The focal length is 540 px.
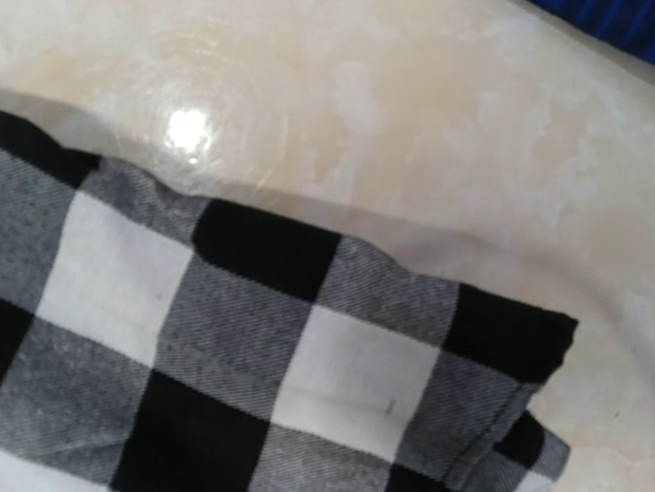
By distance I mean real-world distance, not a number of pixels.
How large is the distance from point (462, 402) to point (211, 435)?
0.07m

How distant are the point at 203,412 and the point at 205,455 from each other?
1.3 centimetres

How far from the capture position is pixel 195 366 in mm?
149

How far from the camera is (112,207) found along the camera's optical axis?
147 millimetres

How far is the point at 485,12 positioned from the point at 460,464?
0.479 feet

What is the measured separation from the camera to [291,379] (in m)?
0.15

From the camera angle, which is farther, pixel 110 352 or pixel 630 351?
pixel 630 351

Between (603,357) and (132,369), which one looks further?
(603,357)

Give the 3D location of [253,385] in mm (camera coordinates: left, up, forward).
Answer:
(21, -40, 149)

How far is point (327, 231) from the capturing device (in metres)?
0.15

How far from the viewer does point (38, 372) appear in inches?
5.40

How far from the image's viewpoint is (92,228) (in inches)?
5.74

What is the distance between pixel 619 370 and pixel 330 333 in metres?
0.11

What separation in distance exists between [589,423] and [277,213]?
0.434 feet

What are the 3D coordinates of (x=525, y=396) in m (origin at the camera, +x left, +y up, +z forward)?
(-0.054, -0.041, 0.139)

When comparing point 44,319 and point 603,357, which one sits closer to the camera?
point 44,319

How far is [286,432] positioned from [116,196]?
0.276ft

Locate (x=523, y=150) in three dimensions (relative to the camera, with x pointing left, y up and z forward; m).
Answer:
(-0.066, 0.032, 0.174)

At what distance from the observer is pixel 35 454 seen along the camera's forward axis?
130mm

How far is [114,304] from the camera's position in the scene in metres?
0.15

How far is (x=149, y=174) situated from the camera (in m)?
0.15
